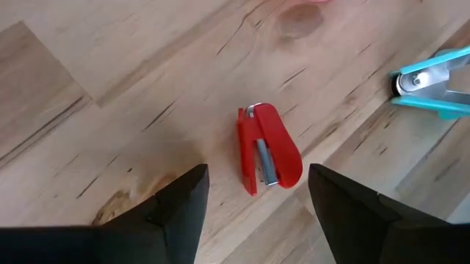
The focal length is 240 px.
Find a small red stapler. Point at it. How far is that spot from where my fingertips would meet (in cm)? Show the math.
Where the fingertips would meet: at (262, 172), depth ≈ 10.9 cm
Small red stapler: at (268, 149), depth ≈ 10.3 cm
Ahead = object depth - fingertip depth = 10.3 - 10.9 = -0.6 cm
Right of the fingertips ≈ 0.2 cm
Down from the fingertips ≈ -1.1 cm
Straight-line distance = √(ahead² + right² + down²) = √((-0.6)² + 0.2² + (-1.1)²) = 1.3 cm
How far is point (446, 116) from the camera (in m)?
0.144
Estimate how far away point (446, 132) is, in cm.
15.4
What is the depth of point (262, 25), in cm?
11.9
